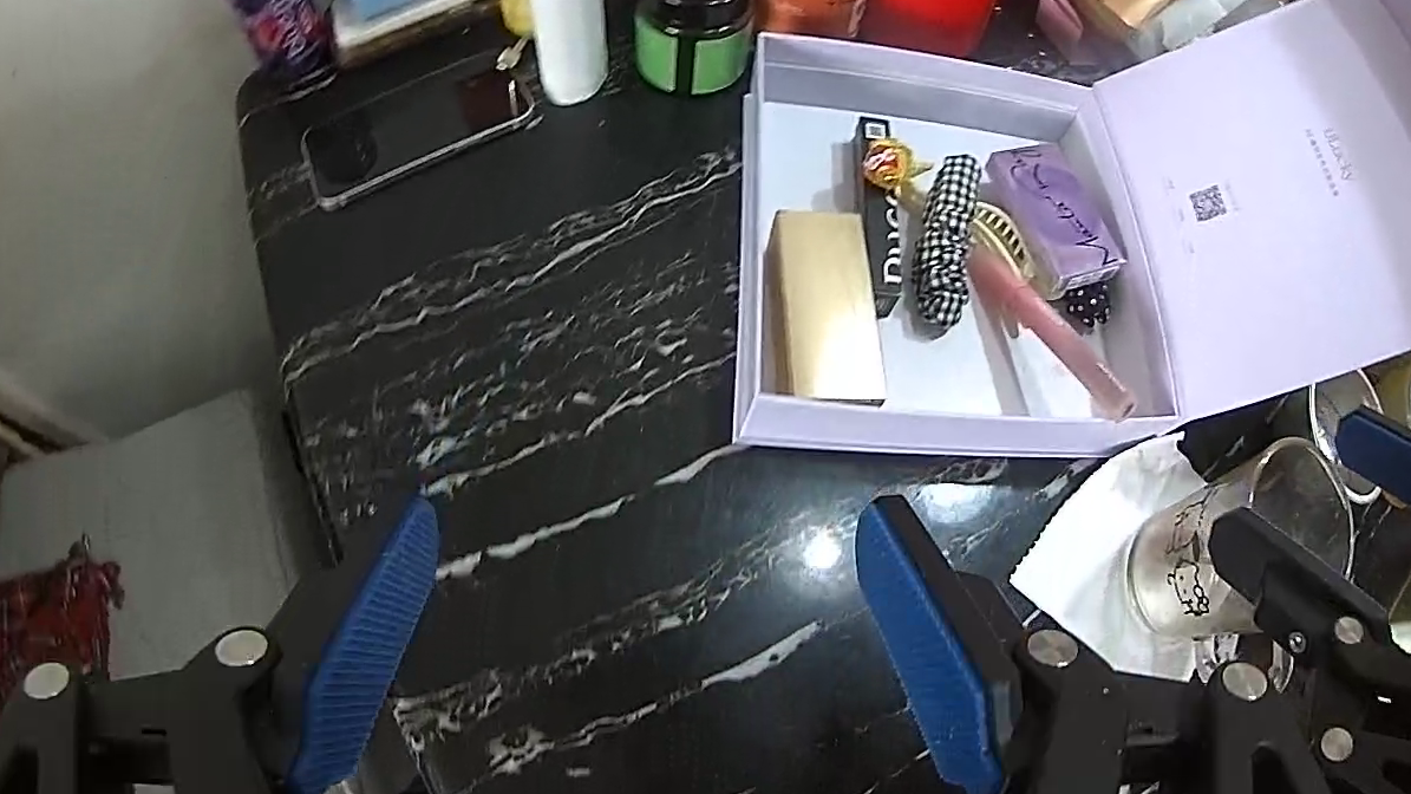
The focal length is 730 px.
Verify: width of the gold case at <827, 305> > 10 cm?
no
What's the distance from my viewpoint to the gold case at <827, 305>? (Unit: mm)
I'd estimate 328 mm.
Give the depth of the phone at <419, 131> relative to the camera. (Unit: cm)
Roughly 42.5 cm.
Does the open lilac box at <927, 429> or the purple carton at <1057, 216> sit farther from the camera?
That's the purple carton.
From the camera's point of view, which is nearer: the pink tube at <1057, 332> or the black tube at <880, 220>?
The pink tube is closer.
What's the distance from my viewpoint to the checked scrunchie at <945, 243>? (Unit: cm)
I'd say 34.6 cm.
